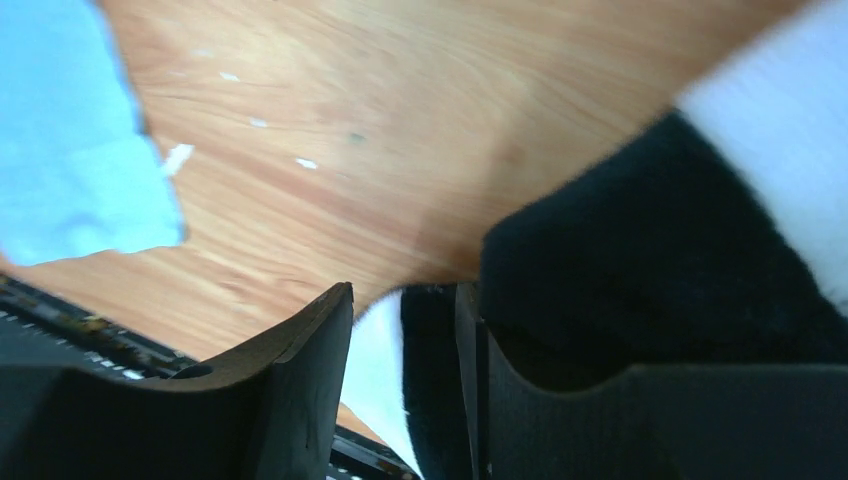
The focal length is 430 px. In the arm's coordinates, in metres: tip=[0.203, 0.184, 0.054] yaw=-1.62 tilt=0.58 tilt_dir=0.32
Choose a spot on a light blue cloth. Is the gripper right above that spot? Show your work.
Light blue cloth: pixel (86, 190)
Where the gripper would land: (428, 253)
Offset right in the image ≈ -0.176 m
Offset up in the image ≈ 0.019 m
Image right, in the arm's axes = (cos(yaw), sin(yaw)) = (cos(-1.62), sin(-1.62)) = (-0.049, -0.999)
Image up, in the arm's axes = (-sin(yaw), cos(yaw)) = (0.999, -0.049)
Move = offset right · image right + offset up · image up = -0.176 · (-0.049, -0.999) + 0.019 · (0.999, -0.049) = (0.028, 0.175) m
New position = tip + move = (0.203, 0.184) + (0.028, 0.175) = (0.231, 0.359) m
Distance to move = √(0.028² + 0.175²) = 0.177 m
Lined up (within 0.02 m)? 0.177 ≥ 0.02, so no
